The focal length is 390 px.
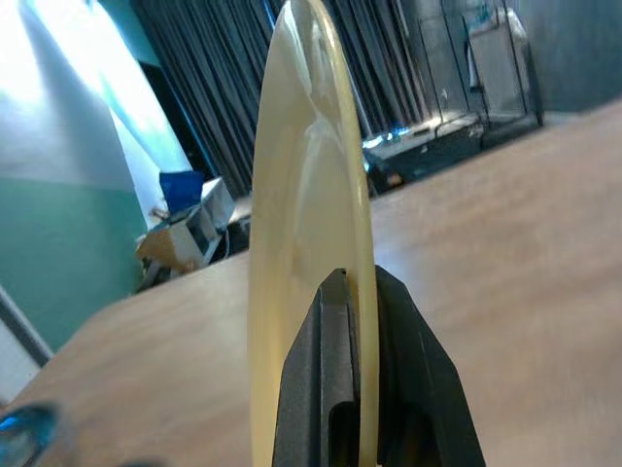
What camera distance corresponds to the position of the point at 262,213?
0.664 ft

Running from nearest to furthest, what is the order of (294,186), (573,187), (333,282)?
(333,282) < (294,186) < (573,187)

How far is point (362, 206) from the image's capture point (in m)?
0.074

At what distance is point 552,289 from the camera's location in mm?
282

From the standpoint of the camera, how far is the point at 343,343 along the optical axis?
0.244 ft

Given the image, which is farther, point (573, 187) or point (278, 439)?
point (573, 187)

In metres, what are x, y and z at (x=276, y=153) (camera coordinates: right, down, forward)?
(-0.017, -0.034, 0.183)

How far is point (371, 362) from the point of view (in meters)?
0.068

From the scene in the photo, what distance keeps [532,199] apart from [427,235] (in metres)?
0.116

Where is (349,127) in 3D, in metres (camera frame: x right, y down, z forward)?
(0.007, -0.019, 0.076)

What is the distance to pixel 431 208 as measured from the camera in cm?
51.1

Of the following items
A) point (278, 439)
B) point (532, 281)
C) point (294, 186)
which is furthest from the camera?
point (532, 281)

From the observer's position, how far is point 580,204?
372mm

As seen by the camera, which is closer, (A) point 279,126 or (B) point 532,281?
(A) point 279,126

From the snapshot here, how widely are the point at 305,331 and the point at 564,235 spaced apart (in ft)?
1.096

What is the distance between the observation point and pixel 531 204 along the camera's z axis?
0.414 meters

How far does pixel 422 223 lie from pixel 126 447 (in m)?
0.376

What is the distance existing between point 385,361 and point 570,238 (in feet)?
1.074

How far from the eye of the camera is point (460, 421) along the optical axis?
62 millimetres

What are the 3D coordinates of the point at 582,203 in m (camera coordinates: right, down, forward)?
(0.257, -0.021, 0.373)

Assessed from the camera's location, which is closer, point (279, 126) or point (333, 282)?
point (333, 282)
